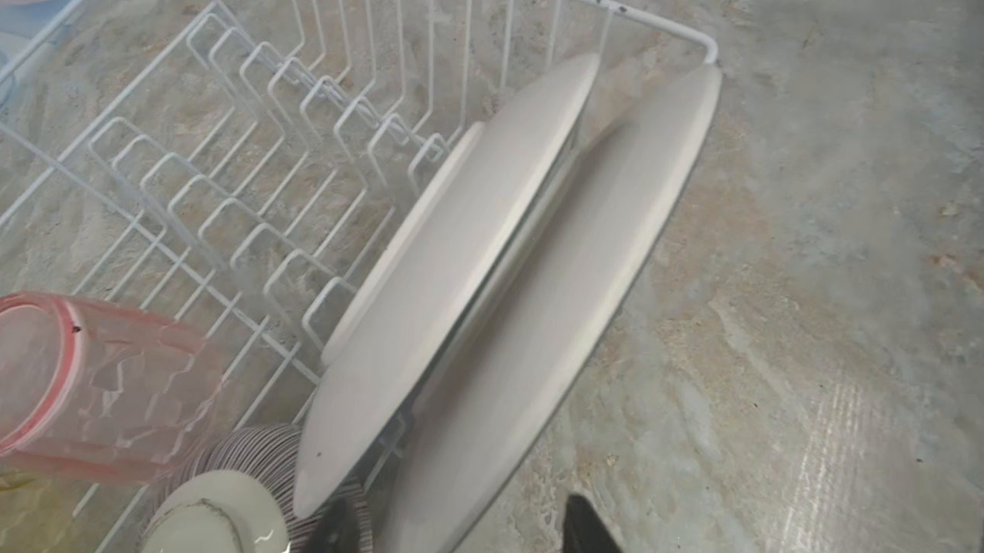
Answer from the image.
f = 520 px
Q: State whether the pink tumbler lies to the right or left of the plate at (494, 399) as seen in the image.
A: Left.
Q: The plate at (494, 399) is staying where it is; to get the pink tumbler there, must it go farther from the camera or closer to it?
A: Closer.
